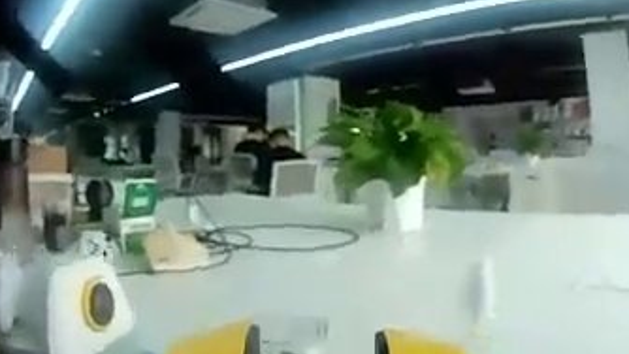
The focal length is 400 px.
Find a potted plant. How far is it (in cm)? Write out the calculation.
Position in the image: (392, 145)
Endpoints: (358, 191), (434, 115)
Size in pixels = √((434 − 358)² + (191 − 115)²) = 107 px
Actual size ≈ 25.4 cm
Depth = focal length × actual size ÷ size in pixels = 400 × 25.4 ÷ 107 = 95.0 cm
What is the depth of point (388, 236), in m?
0.888
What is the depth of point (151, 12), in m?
3.743
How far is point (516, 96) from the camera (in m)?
4.909
